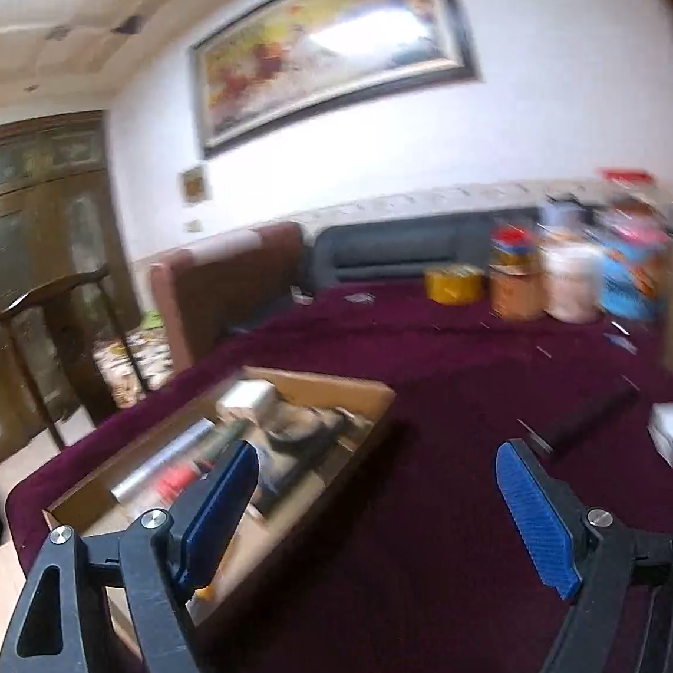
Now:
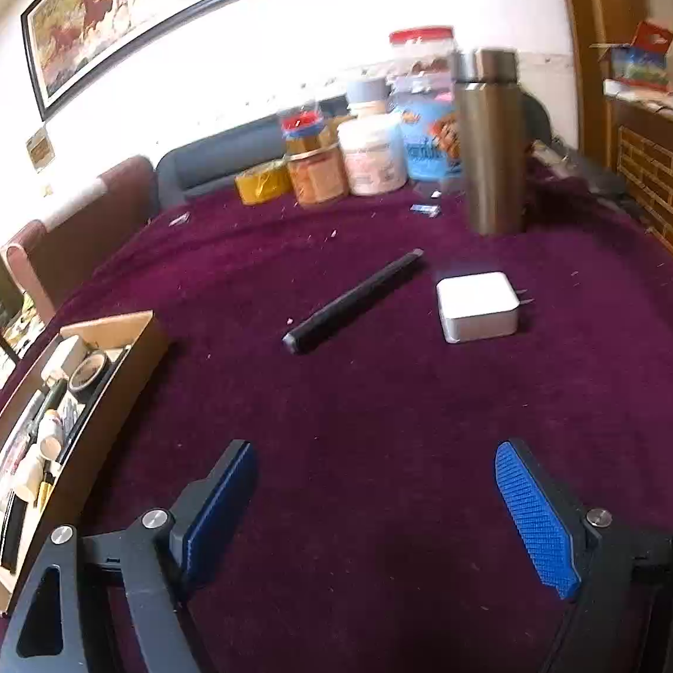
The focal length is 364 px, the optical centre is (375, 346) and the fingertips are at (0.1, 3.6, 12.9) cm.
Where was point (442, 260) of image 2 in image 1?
[650, 392]
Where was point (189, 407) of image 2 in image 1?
[432, 494]
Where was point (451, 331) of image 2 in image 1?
out of view
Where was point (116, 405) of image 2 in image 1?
[349, 472]
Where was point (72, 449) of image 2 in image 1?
[287, 503]
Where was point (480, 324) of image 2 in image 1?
out of view
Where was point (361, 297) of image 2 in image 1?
[596, 417]
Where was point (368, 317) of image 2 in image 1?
[602, 435]
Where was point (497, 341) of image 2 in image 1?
out of view
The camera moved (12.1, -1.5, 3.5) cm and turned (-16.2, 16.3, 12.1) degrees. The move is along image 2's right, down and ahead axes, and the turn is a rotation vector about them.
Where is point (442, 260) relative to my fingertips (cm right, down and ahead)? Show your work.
Same point in image 1: (650, 392)
Lens distortion: too large to triangulate
Depth: about 32.4 cm
Right of the camera: about 6.2 cm
Down from the camera: about -7.9 cm
Offset = (right, down, depth) - fingertips = (6.2, -7.9, 32.4) - (0.1, 3.6, 12.9) = (6.1, -11.5, 19.5) cm
Is that point where the fingertips would close? no
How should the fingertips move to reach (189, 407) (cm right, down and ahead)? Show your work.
Same point in image 1: (432, 494)
Lens distortion: too large to triangulate
Depth: about 24.4 cm
Right of the camera: about -13.9 cm
Down from the camera: about 4.6 cm
Offset = (right, down, depth) - fingertips = (-13.9, 4.6, 24.4) - (0.1, 3.6, 12.9) = (-14.0, 1.0, 11.5) cm
Is that point where the fingertips would close? no
